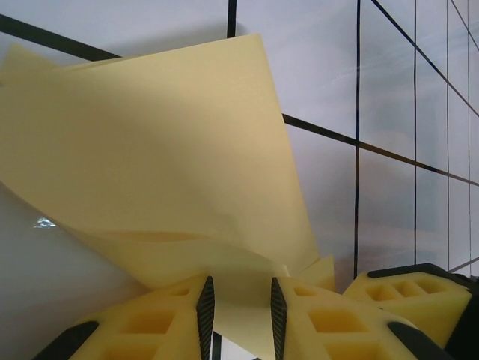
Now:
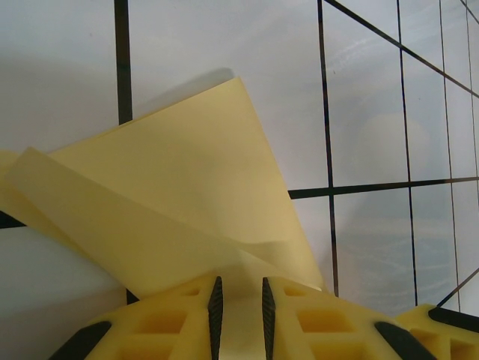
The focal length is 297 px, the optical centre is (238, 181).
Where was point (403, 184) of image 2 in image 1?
[410, 161]
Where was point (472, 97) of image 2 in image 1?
[469, 109]
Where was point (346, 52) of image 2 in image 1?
[374, 37]
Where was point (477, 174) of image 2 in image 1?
[469, 178]
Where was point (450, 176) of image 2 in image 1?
[448, 170]
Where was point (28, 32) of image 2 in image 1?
out of view
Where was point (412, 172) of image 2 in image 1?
[417, 153]
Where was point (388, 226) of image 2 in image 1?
[396, 192]
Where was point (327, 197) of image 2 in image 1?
[354, 147]
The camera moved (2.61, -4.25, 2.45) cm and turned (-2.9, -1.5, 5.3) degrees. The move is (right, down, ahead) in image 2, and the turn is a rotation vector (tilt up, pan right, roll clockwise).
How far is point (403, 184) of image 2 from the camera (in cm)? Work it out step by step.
Match in image 1: (410, 161)
Lens distortion: small
With the camera's turn undone = (410, 161) rotated by (2.9, 1.5, -5.3) degrees = (418, 129)
Parallax in y = 129 - 184 = -55 px
Pixels from centre = 129 - 181 = -52 px
Depth = (focal length · move down - pixels from centre · move ahead) / parallax = (297 · (-4.25) - (-52) · 2.45) / (-55) = (-1262.25 - (-127.4)) / (-55) = -1134.85 / (-55) = 20.6 cm
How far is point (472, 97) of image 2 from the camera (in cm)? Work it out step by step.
Match in image 1: (469, 109)
Lens distortion: small
With the camera's turn undone = (469, 109) rotated by (2.9, 1.5, -5.3) degrees = (477, 69)
Parallax in y = 69 - 97 = -28 px
Pixels from centre = 69 - 181 = -112 px
Depth = (focal length · move down - pixels from centre · move ahead) / parallax = (297 · (-4.25) - (-112) · 2.45) / (-28) = (-1262.25 - (-274.4)) / (-28) = -987.85 / (-28) = 35.3 cm
